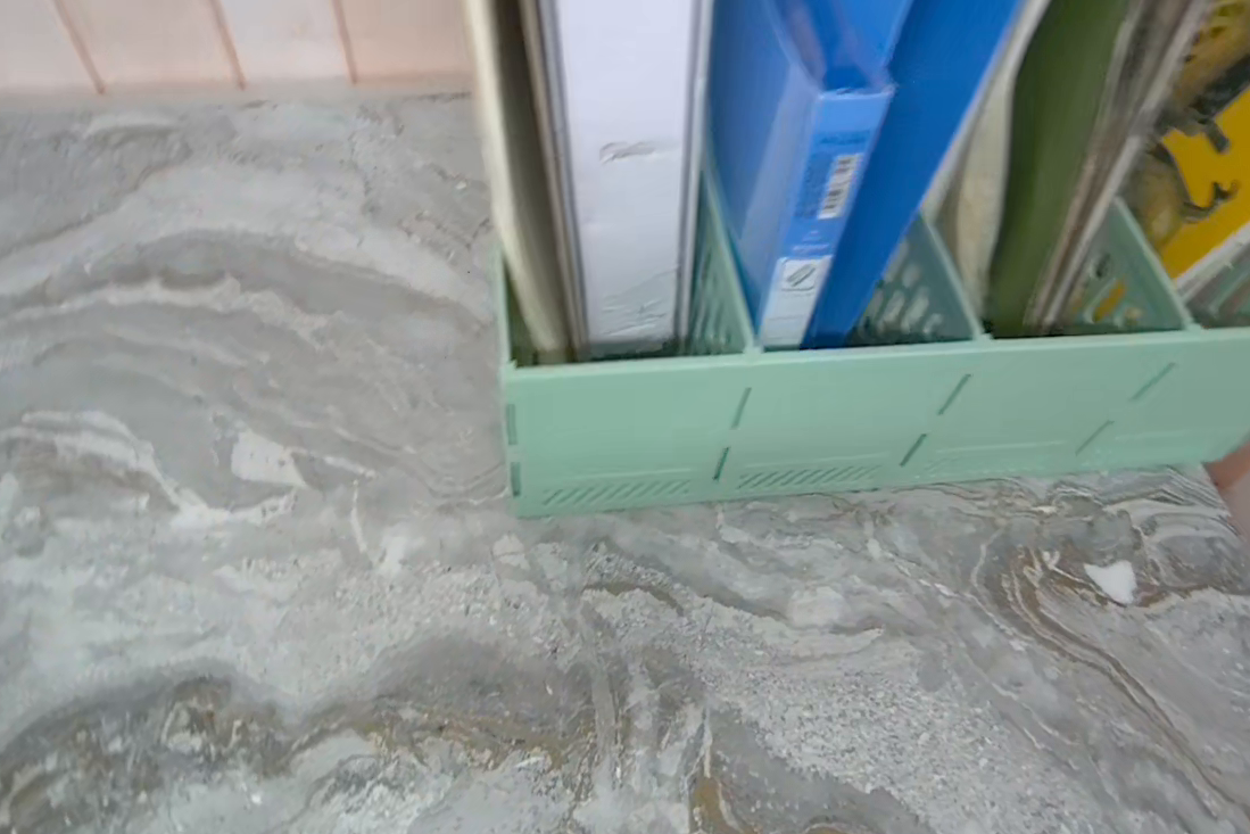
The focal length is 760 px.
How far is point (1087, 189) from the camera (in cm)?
26.4
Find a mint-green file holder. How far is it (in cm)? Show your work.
Pixel: (1161, 378)
Endpoints: (936, 237), (956, 480)
Size in the image = sqrt((956 - 936)^2 + (480 - 237)^2) = 244 px
Real size ≈ 9.9 cm
Distance = focal length * real size / size in the image = 760 * 9.9 / 244 = 30.8 cm
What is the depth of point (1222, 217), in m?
0.31
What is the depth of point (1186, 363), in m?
0.28
